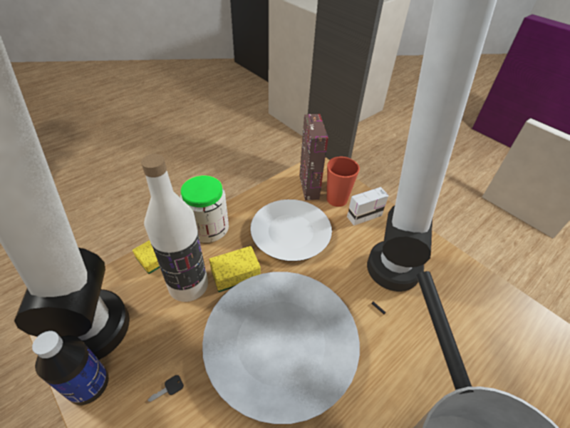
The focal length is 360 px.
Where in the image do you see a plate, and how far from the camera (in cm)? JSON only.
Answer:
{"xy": [291, 230], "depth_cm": 80.4}

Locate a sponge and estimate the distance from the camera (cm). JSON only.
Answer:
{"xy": [234, 268], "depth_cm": 68.4}

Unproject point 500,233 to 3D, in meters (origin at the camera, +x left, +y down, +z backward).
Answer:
(-1.206, 0.110, -2.033)

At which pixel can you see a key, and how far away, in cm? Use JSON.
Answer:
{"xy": [169, 387], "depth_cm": 57.0}

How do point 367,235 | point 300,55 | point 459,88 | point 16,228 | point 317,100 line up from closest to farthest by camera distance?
point 16,228
point 459,88
point 367,235
point 317,100
point 300,55

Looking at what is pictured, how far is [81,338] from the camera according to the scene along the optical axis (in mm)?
581

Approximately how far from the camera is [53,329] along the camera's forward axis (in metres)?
0.521

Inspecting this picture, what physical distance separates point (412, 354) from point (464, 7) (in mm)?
518

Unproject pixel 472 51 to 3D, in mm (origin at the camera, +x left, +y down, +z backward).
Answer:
(-210, -182, -406)

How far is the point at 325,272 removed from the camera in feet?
2.407

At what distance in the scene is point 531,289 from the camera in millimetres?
1783

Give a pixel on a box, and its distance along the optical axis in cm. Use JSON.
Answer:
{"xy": [367, 205], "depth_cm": 79.3}

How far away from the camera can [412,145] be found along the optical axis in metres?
0.515

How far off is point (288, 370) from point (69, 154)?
2377mm

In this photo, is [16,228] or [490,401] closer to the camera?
[16,228]

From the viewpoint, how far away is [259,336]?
0.633 m

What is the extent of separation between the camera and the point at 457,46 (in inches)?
15.87

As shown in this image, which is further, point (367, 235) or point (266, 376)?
point (367, 235)

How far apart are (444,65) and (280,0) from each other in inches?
81.79

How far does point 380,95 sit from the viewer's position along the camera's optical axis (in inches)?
108.50

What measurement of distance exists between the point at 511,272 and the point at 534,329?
1.377 meters
